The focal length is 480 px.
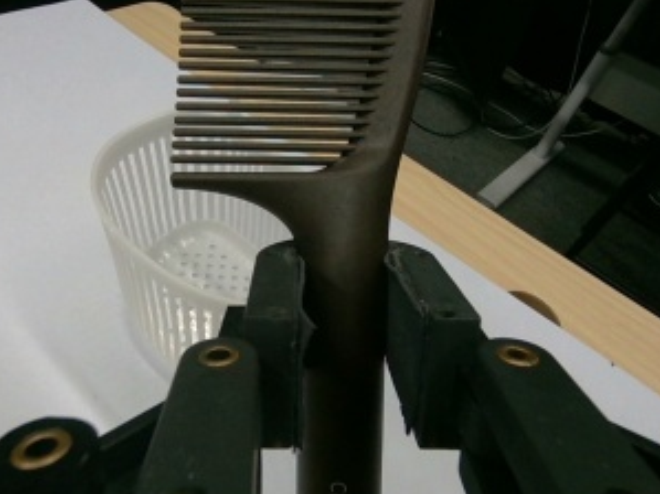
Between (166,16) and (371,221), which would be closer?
(371,221)

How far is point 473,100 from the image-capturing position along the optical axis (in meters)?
1.828

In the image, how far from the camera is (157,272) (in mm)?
184

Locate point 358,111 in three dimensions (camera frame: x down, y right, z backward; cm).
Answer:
(-2.3, 0.5, -8.2)

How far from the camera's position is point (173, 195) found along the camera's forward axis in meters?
0.280

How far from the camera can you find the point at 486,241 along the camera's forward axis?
0.402 metres

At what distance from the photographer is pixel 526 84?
1829 millimetres

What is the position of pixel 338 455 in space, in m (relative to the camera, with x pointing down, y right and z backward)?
(0.037, 0.001, -0.085)

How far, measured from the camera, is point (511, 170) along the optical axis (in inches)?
60.24

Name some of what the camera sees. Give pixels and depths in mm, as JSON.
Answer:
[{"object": "dark brown comb", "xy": [321, 155], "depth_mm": 82}]

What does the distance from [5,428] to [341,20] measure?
245 millimetres

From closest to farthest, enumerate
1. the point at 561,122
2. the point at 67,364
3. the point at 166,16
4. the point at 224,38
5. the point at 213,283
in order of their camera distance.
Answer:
the point at 224,38 < the point at 67,364 < the point at 213,283 < the point at 166,16 < the point at 561,122

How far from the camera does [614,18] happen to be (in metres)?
1.399

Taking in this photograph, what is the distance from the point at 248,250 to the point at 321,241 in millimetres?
234

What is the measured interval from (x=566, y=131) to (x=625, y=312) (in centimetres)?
144.1

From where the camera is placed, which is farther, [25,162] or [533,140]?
[533,140]

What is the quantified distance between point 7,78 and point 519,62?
172.1 centimetres

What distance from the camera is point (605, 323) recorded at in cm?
36.7
